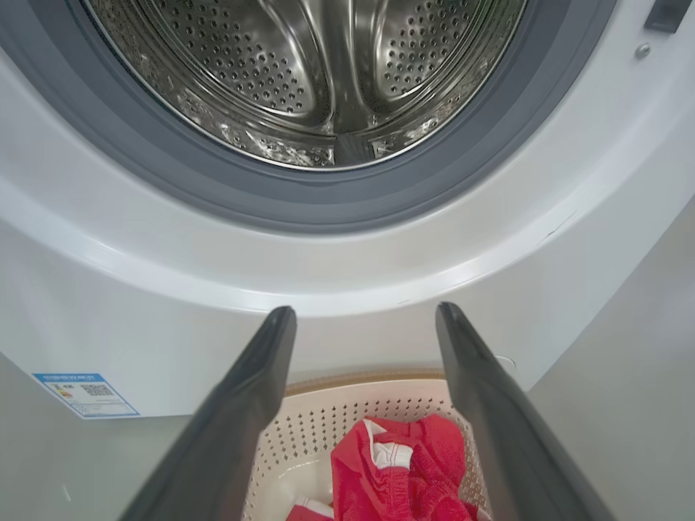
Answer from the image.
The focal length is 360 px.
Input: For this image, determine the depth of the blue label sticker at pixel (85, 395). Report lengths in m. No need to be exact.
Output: 0.39 metres
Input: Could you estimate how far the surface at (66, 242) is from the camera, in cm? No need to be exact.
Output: 26 centimetres
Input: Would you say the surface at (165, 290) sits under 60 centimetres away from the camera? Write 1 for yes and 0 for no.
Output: 1
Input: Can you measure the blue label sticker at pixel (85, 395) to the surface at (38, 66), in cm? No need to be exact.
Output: 34 centimetres
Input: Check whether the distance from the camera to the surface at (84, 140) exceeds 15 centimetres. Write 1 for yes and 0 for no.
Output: 1
